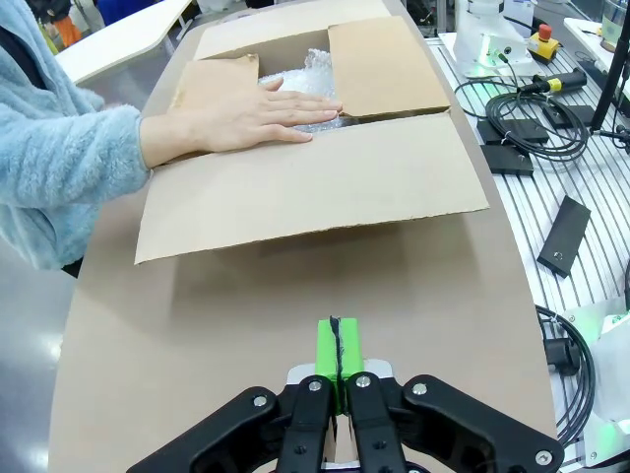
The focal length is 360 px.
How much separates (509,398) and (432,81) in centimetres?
35.5

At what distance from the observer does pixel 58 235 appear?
0.51m

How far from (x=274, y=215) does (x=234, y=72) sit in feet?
0.92

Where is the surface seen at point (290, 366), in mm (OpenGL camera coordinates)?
(-22, -126, -342)

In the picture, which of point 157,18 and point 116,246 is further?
point 157,18

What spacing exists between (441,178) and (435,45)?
77.0 cm

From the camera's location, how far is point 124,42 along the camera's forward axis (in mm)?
1038

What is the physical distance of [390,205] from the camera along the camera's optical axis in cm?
29.8

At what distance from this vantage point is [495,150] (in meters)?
0.60

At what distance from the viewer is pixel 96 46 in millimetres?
1132

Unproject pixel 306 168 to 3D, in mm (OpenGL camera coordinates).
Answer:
(-6, 70, -340)

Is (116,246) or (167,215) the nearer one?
(167,215)

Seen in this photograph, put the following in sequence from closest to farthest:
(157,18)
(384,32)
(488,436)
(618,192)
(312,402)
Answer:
(488,436) < (312,402) < (384,32) < (618,192) < (157,18)

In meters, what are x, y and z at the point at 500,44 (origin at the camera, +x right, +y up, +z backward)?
(0.459, 0.479, -0.696)

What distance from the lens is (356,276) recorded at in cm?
38.1

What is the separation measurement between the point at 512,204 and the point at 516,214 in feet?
0.07

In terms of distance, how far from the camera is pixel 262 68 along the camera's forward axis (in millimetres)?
548

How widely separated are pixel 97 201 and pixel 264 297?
23.0 centimetres

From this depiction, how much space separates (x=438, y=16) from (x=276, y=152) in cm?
229.4

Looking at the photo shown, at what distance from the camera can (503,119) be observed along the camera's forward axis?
0.64m

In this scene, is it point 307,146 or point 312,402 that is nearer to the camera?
point 312,402

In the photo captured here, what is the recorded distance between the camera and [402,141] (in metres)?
0.34

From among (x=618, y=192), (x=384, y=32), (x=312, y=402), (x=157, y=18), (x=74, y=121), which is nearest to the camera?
(x=312, y=402)
